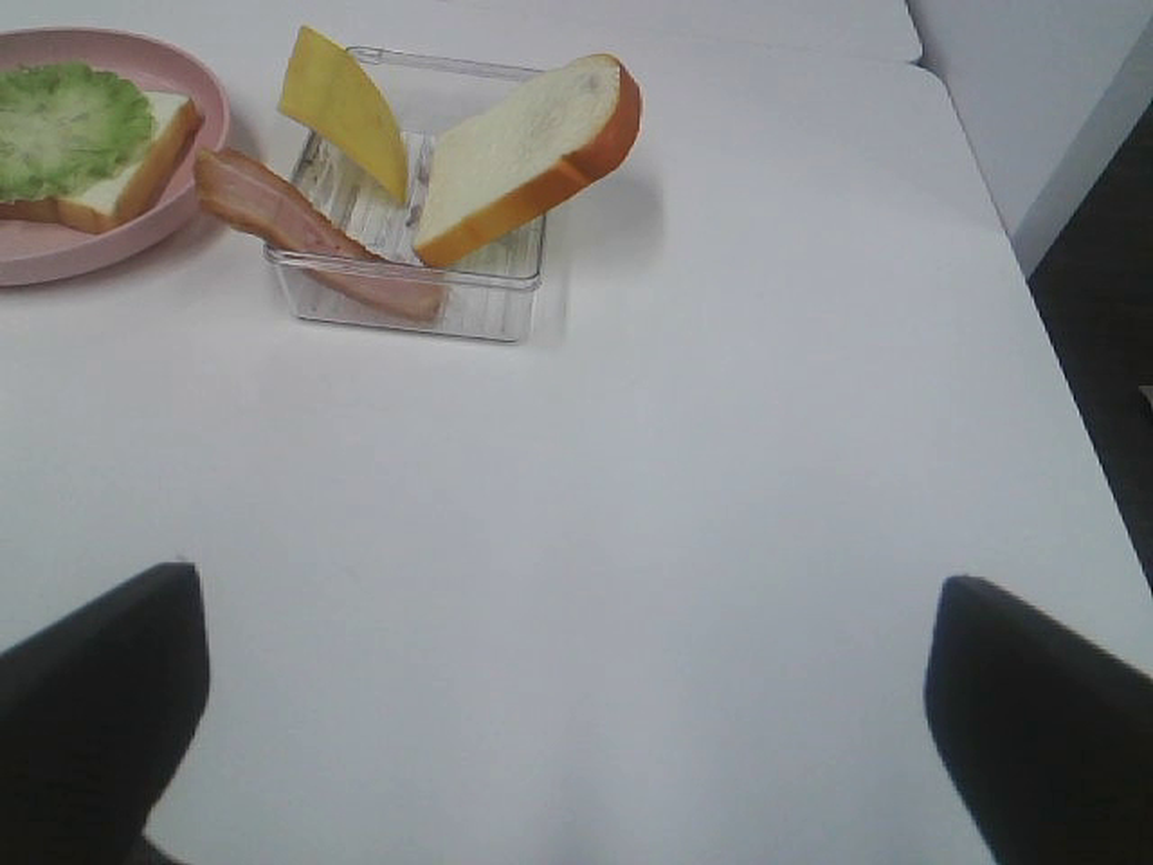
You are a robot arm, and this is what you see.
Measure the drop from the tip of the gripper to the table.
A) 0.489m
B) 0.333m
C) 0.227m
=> C
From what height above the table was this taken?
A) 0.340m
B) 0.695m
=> A
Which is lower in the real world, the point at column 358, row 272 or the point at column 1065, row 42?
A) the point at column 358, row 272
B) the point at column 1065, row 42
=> A
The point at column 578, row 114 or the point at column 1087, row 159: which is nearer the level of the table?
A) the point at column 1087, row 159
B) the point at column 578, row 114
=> A
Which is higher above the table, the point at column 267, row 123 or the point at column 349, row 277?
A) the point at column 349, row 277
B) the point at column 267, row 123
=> A
